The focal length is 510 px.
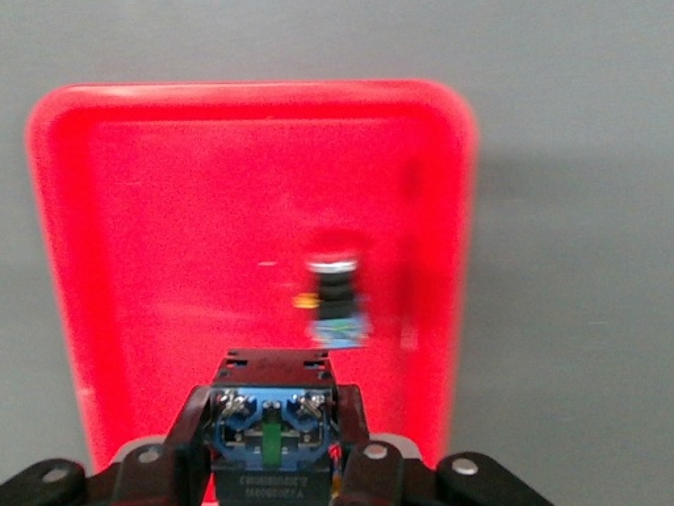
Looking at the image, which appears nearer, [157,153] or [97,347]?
[157,153]

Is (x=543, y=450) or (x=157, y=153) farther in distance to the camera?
(x=543, y=450)

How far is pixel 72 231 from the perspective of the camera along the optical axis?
0.32 meters

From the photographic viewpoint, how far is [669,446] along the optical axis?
426 mm

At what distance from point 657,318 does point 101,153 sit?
408 mm

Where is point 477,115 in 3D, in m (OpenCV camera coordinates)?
(0.088, -0.087, 0.324)

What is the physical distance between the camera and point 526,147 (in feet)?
1.09

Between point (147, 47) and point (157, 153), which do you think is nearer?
point (147, 47)

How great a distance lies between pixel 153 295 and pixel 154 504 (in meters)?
0.29

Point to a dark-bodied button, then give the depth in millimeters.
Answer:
(335, 295), 335 millimeters

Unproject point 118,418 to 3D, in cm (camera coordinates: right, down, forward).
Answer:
(-17.1, 12.9, 39.0)

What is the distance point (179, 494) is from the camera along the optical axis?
119mm

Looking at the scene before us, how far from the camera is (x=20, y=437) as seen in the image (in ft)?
1.33

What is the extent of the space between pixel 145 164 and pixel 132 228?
1.81 inches

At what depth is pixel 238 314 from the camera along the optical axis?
371mm

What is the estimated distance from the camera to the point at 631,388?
40.5cm

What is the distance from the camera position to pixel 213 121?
0.32 metres
